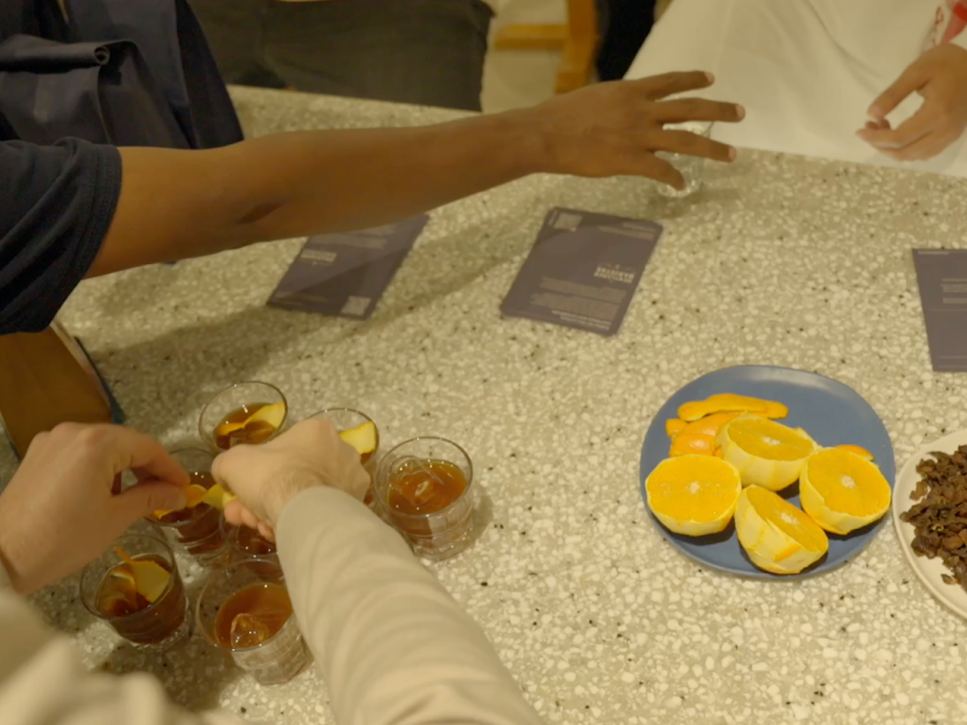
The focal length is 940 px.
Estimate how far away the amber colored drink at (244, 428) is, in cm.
98.8
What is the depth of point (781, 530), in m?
0.82
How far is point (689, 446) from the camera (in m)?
0.92
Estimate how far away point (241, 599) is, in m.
0.84
